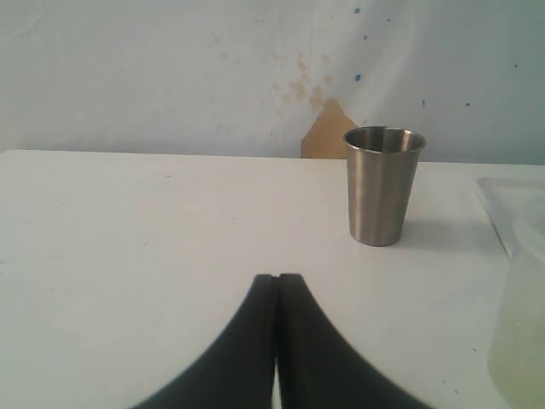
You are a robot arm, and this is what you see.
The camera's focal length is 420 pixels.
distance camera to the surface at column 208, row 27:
674 millimetres.
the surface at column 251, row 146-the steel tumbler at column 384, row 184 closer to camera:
The steel tumbler at column 384, row 184.
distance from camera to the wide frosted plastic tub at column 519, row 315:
277 millimetres.
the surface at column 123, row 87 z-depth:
727 millimetres.
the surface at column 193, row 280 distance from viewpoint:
425 millimetres.
